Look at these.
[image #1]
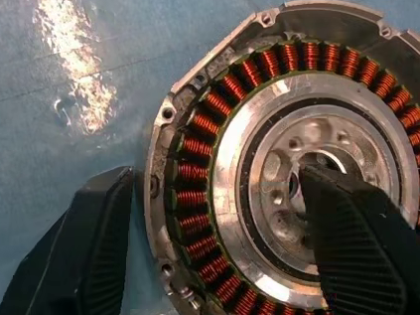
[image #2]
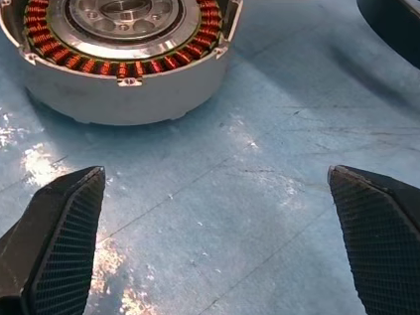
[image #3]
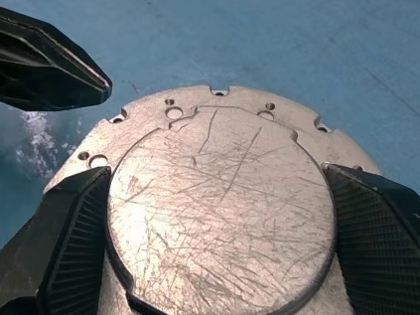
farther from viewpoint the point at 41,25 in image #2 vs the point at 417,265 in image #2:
the point at 41,25 in image #2
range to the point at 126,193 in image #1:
9 cm
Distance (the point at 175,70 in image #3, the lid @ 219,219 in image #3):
12 cm
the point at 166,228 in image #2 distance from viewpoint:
13 cm
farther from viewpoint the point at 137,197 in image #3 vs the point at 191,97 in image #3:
the point at 191,97 in image #3
